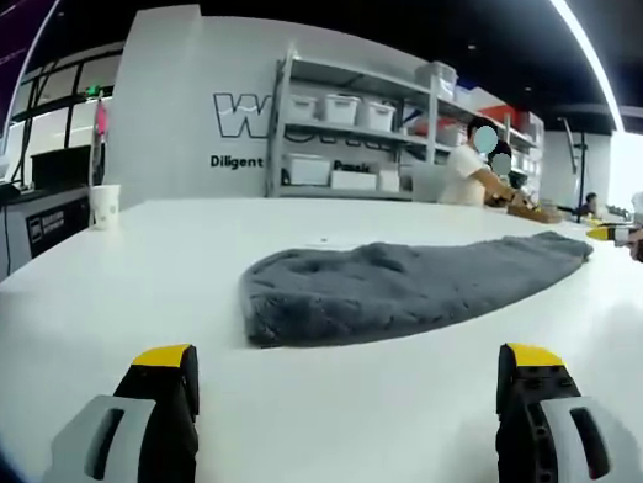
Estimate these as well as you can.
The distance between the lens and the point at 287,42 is 87.0 inches.
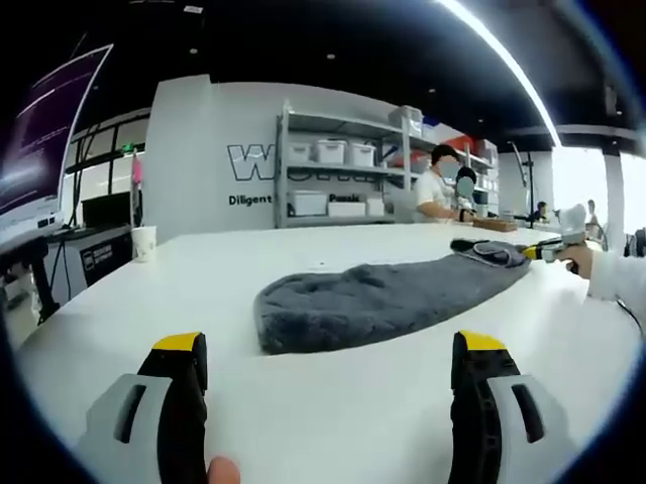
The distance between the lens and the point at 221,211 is 93.2 inches.
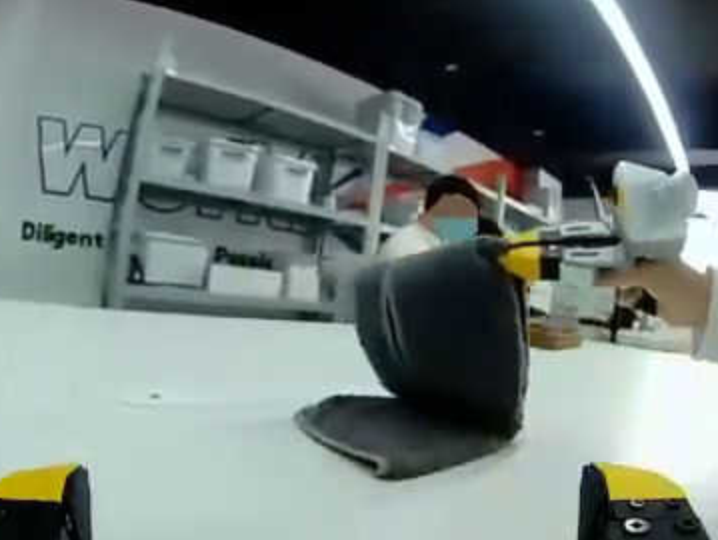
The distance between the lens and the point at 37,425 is 9.4 inches.
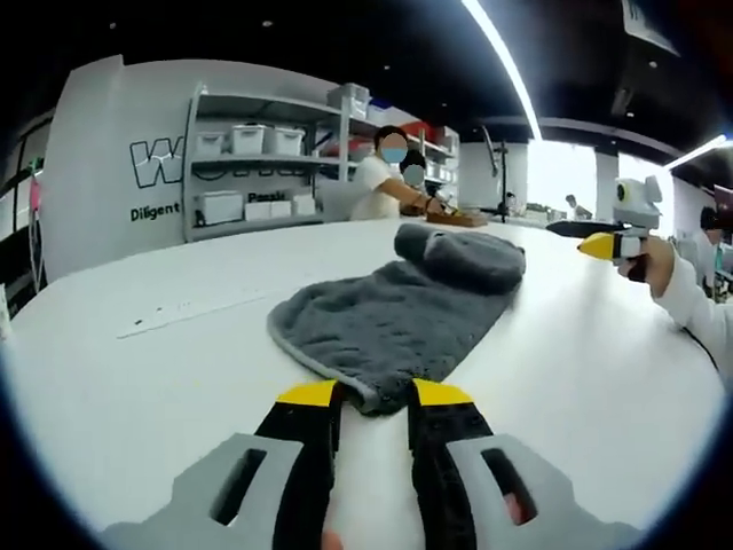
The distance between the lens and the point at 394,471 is 3.0 inches.
